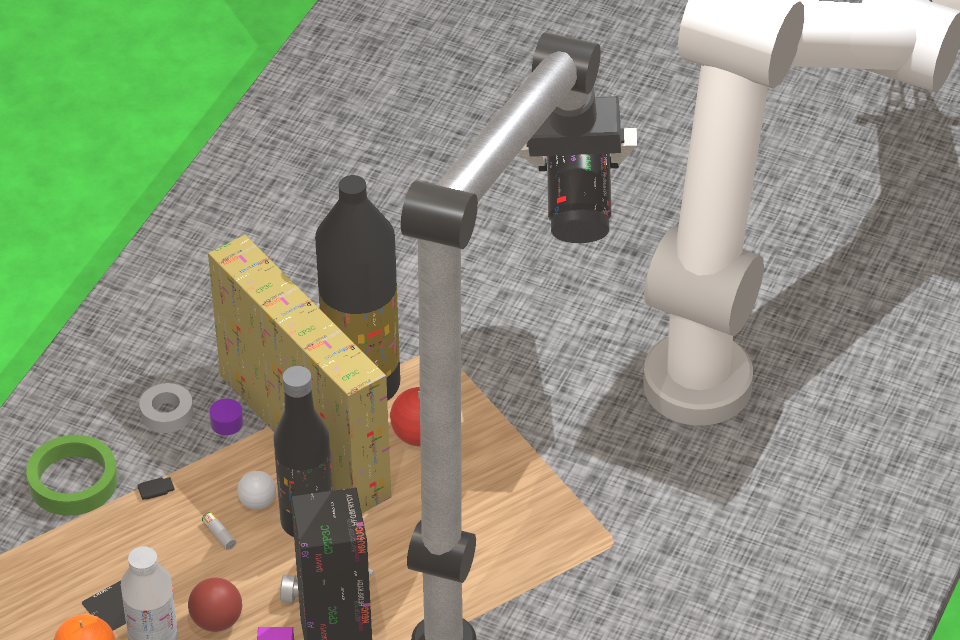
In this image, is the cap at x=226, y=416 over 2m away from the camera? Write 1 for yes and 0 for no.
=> 1
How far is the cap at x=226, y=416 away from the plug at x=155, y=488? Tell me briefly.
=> I get 0.12m.
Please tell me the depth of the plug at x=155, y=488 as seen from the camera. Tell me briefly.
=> It's 3.41m away.
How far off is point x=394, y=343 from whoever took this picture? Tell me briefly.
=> Point x=394, y=343 sits about 3.46m away.
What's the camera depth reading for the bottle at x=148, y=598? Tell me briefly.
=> About 3.19m from the camera.
